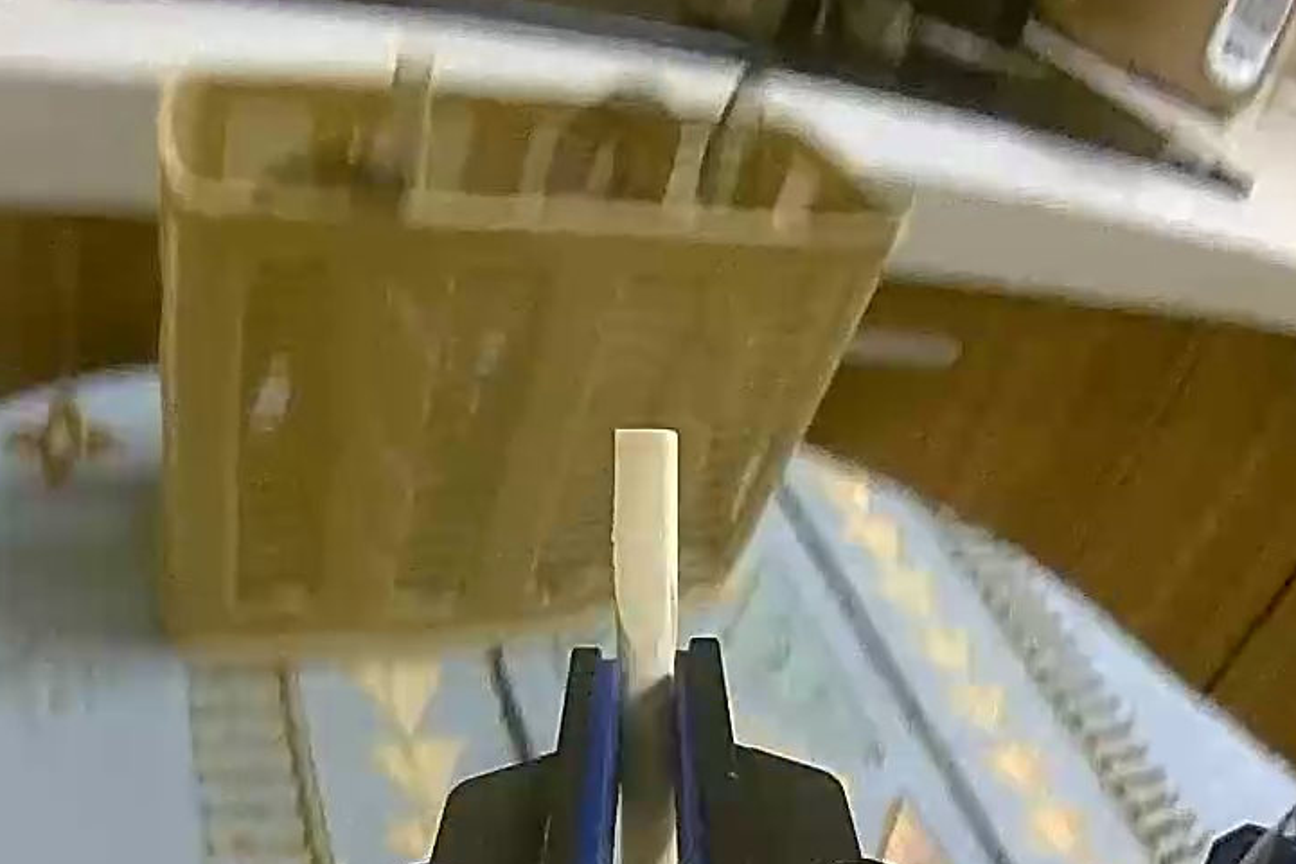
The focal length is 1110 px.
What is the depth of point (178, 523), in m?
0.261
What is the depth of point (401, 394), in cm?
25.4
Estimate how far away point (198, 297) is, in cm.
21.9
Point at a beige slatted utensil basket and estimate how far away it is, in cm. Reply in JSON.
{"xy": [428, 295], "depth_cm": 23.7}
